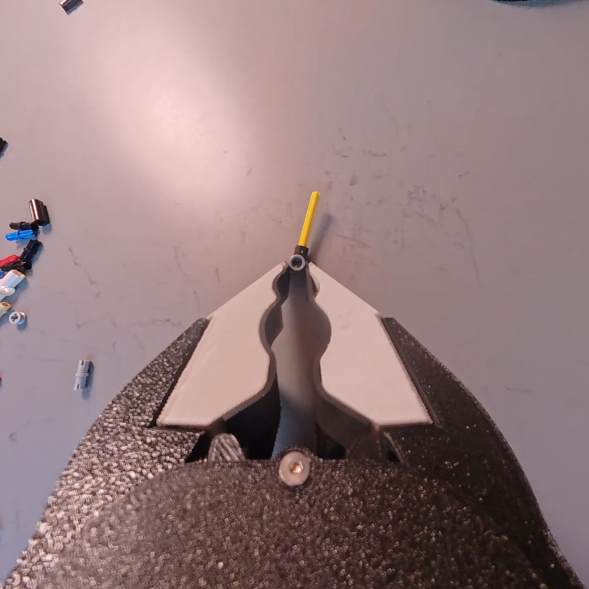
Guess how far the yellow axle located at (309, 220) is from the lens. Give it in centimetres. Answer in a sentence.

The yellow axle located at (309, 220) lies at roughly 15.1 cm from the camera.

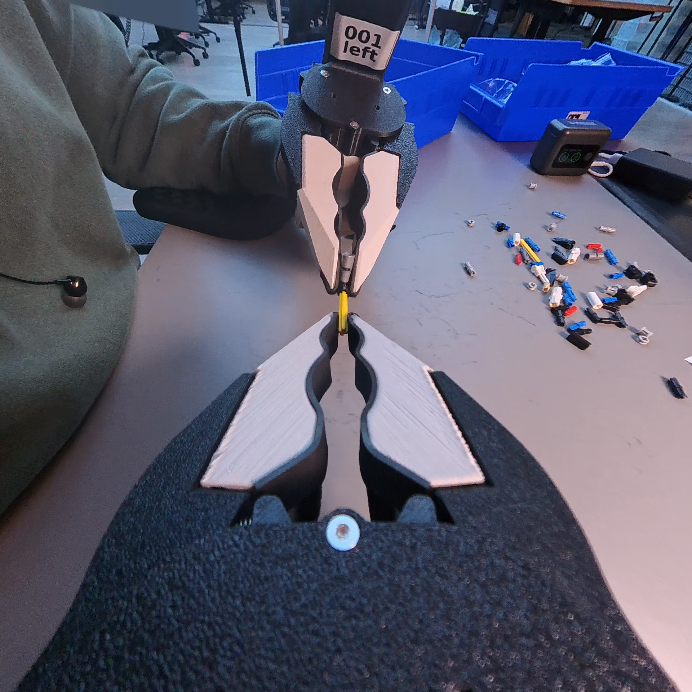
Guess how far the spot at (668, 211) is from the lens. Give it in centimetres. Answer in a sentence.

The spot at (668, 211) lies at roughly 38.7 cm from the camera.

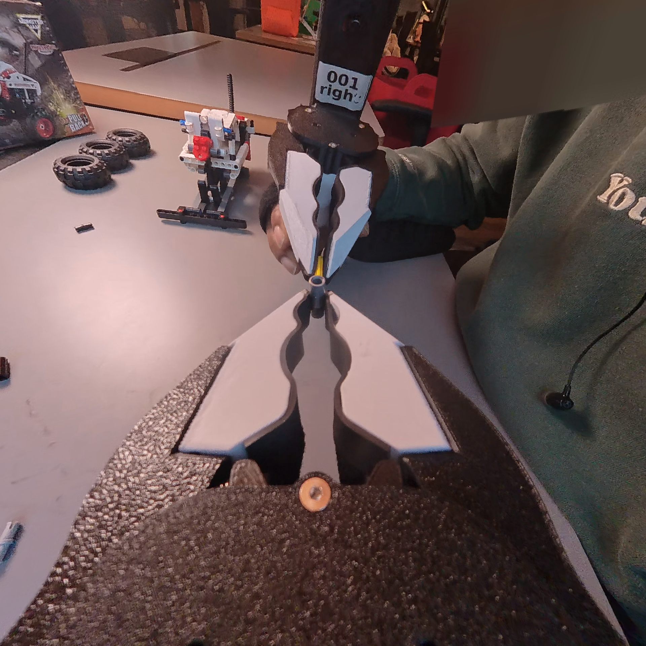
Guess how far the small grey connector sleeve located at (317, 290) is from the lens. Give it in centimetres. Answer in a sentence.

The small grey connector sleeve located at (317, 290) lies at roughly 14.1 cm from the camera.

